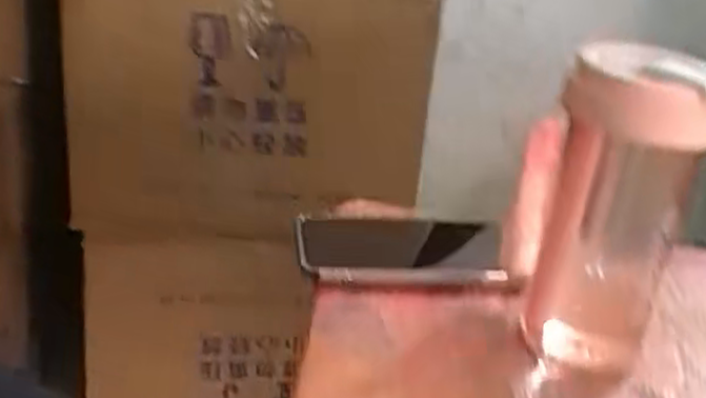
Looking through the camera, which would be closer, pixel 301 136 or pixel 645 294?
pixel 645 294

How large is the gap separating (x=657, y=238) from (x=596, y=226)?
3.8cm

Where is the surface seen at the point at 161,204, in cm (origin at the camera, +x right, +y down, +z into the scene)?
(-34.7, 1.0, 153.2)

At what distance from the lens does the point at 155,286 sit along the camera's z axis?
1.56 metres

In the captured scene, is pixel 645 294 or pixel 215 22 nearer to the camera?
pixel 645 294

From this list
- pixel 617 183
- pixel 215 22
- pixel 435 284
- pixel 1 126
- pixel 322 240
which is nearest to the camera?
pixel 617 183

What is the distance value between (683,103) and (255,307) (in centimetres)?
121.3

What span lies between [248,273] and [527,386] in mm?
1088

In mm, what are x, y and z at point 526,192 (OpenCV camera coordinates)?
(104, -4, 495)

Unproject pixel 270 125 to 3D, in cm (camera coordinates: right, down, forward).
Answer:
(-14.5, -12.9, 148.3)

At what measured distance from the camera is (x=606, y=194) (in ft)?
1.45

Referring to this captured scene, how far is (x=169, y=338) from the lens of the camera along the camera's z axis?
1596 millimetres

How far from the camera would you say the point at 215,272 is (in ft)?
5.01

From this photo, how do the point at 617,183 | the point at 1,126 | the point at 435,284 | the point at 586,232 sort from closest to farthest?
the point at 617,183
the point at 586,232
the point at 435,284
the point at 1,126

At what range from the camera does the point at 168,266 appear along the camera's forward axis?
154.2 centimetres

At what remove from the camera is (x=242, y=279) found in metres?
1.51

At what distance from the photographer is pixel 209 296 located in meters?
1.54

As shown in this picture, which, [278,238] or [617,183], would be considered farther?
[278,238]

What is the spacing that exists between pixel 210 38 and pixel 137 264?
434 mm

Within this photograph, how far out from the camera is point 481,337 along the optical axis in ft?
1.58

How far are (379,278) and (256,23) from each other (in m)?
0.96

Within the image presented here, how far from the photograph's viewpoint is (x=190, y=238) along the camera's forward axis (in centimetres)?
152.5

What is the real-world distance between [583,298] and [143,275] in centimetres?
119.2
